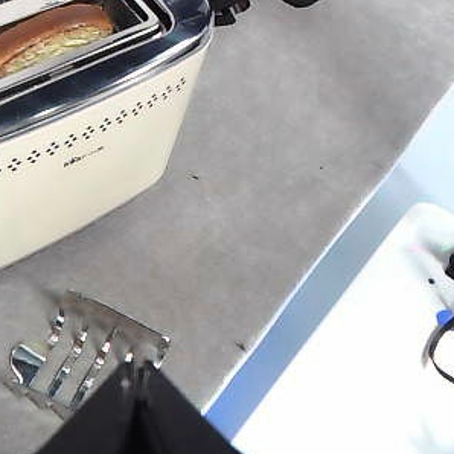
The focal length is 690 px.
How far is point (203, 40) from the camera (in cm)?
44.3
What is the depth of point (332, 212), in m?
0.62
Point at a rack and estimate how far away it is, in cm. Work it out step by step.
Location: (86, 357)
Edge pixels: (54, 413), (111, 309)
Span in the image = sqrt((111 - 54)^2 + (413 - 309)^2) = 119 px
True span ≈ 9.0 cm
Distance = focal length * true span / span in the image = 690 * 9.0 / 119 = 52.2 cm
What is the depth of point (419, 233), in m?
0.62
